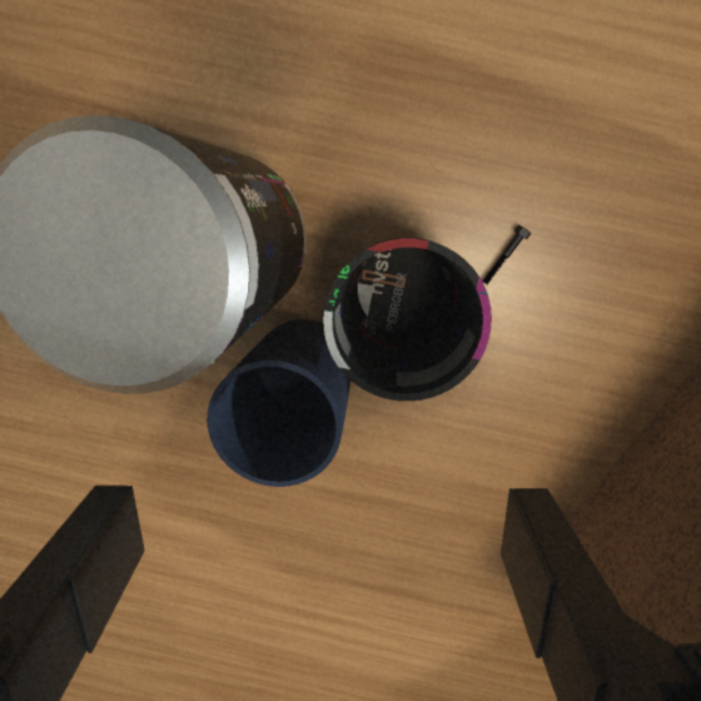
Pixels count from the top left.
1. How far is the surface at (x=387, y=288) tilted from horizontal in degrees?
0
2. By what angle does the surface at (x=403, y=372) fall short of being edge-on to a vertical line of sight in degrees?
3
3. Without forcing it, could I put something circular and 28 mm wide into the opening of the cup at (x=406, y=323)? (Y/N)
Y
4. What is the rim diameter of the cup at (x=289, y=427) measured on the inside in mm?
45
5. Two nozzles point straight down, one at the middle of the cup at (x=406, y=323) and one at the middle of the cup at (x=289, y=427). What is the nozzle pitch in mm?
61
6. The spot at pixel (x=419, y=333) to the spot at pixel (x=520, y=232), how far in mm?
61
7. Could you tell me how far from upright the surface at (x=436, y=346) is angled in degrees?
4
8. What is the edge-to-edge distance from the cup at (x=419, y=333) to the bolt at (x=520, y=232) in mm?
13
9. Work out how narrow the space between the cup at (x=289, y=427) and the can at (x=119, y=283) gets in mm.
9
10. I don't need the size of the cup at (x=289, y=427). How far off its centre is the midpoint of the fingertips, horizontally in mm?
24
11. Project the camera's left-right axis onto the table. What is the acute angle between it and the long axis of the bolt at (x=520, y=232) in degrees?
57
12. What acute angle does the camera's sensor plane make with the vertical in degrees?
73
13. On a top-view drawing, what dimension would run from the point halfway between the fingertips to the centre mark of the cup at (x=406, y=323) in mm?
51
